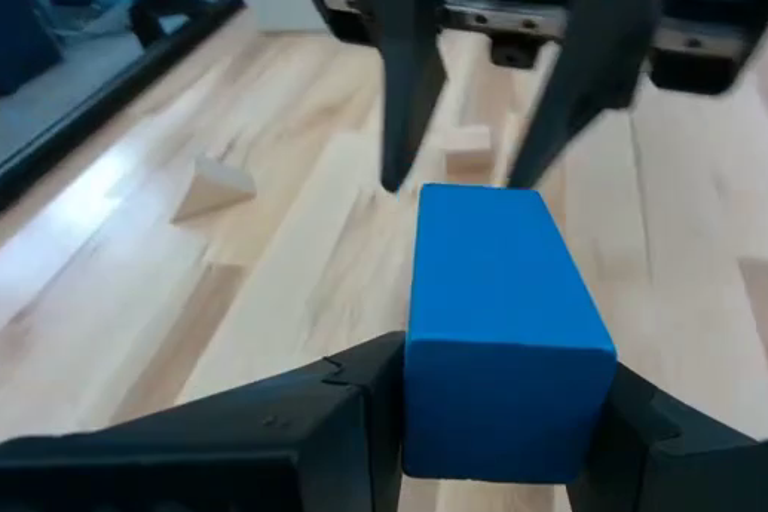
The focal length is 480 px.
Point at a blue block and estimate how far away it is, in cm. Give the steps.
Pixel: (510, 356)
Endpoints: (409, 329), (611, 341)
Size in pixels = √((611 - 409)² + (341 - 329)²) = 202 px
Actual size ≈ 3.1 cm
Distance from the camera = focal length · actual size / size in pixels = 480 · 3.1 / 202 = 7.4 cm
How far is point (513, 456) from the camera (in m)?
0.083
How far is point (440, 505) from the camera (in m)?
0.182
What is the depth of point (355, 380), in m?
0.070
